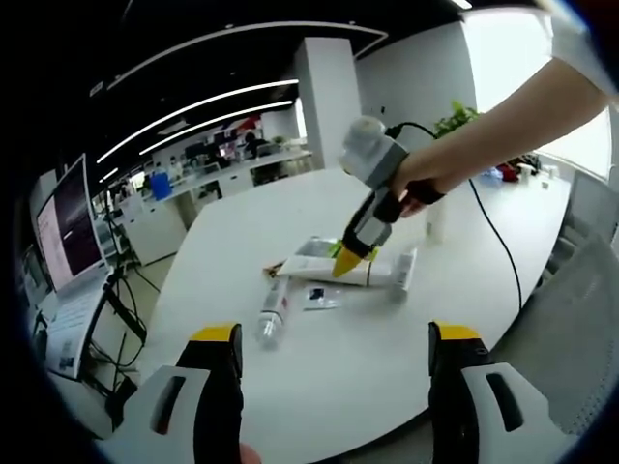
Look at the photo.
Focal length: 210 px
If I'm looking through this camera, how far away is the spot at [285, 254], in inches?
That's 17.0 in.
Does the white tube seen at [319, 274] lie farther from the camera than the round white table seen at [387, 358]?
Yes.
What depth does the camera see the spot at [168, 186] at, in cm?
The camera is 206.8 cm from the spot at [168, 186].
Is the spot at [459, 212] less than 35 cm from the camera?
No.
